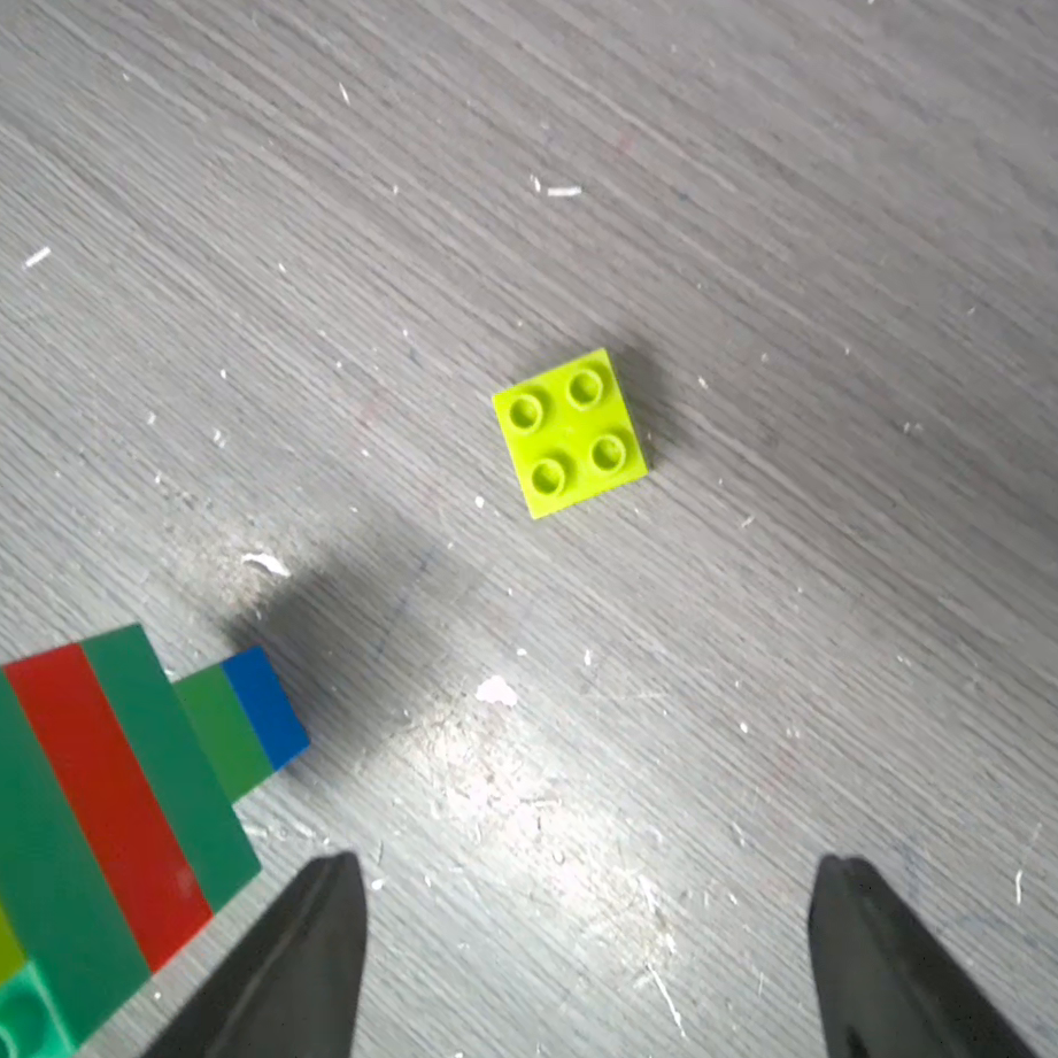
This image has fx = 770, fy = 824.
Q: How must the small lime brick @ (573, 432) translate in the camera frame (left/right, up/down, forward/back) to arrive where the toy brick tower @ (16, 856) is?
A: left by 3.7 inches, down by 2.7 inches, back by 2.4 inches
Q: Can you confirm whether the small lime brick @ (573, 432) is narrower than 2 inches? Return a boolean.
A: true
